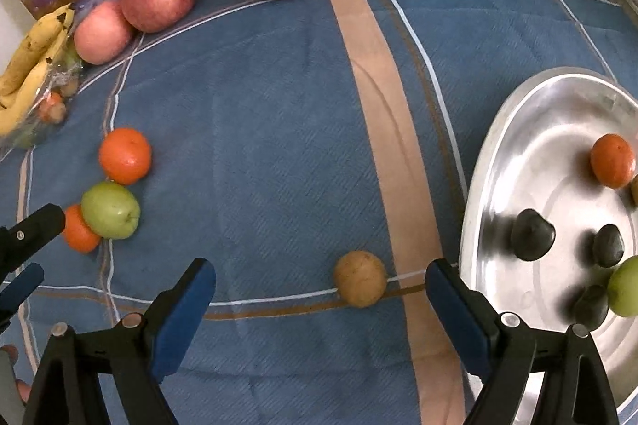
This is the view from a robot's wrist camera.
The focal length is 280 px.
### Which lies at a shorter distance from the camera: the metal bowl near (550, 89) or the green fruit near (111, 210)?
the metal bowl

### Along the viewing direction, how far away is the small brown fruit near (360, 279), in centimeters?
approximately 11.6 centimetres

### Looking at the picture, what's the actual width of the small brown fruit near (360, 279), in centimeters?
approximately 2.3 centimetres

